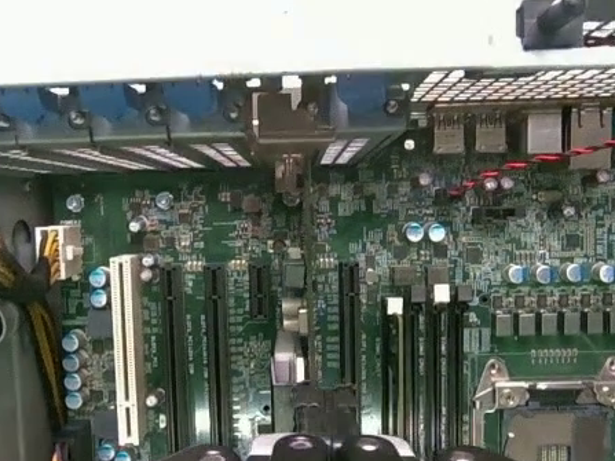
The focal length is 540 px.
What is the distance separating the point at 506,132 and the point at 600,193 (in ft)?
0.184

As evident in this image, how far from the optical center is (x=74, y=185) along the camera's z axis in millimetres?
249

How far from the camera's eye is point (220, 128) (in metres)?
0.141

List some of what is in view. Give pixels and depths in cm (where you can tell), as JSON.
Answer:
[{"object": "motherboard", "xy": [500, 222], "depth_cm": 25.1}, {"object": "gpu", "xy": [290, 319]}]

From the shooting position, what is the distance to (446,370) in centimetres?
25.2

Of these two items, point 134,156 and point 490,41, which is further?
point 134,156

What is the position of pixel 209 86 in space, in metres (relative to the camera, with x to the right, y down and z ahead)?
(-0.023, -0.034, 0.128)

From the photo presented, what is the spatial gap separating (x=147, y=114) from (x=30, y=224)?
0.439ft

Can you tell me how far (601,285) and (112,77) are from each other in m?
0.237

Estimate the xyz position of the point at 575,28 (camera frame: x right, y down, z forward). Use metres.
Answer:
(0.049, -0.037, 0.101)

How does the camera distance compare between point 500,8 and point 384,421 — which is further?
point 384,421

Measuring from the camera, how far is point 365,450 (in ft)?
0.356

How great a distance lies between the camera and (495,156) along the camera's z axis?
0.811 feet

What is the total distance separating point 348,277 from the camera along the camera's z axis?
0.804 feet

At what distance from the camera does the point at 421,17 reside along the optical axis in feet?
0.326

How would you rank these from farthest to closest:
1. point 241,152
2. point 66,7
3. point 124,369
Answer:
point 124,369, point 241,152, point 66,7

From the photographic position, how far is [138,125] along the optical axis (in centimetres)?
14.0

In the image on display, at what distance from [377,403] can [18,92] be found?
0.198 metres
